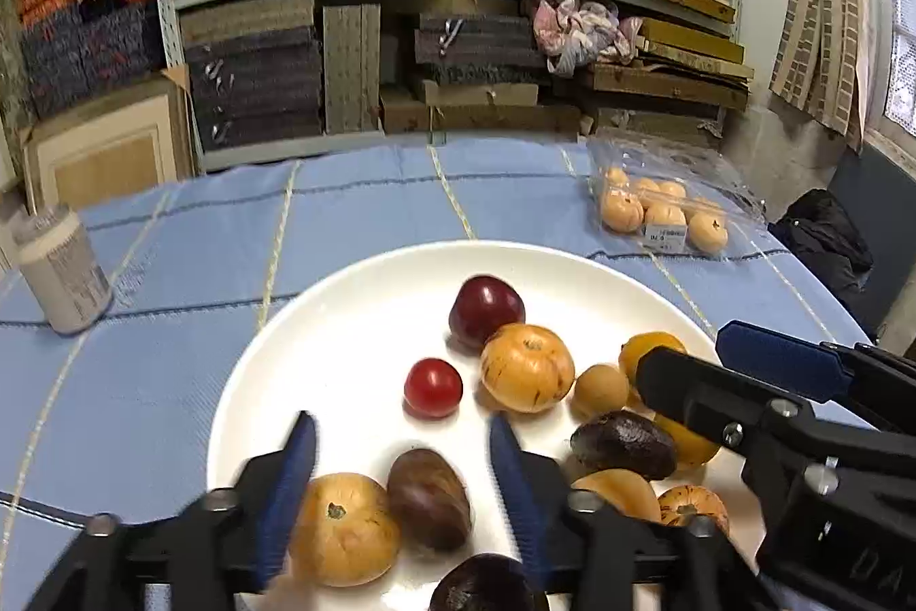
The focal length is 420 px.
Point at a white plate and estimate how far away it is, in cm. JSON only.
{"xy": [280, 396], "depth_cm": 19.1}
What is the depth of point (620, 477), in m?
0.128
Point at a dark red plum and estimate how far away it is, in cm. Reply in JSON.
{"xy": [485, 311], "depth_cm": 20.8}
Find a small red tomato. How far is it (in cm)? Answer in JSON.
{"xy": [433, 387], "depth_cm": 18.7}
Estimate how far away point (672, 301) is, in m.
0.271
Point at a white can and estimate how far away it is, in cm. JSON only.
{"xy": [62, 273], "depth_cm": 22.9}
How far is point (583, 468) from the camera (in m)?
0.163
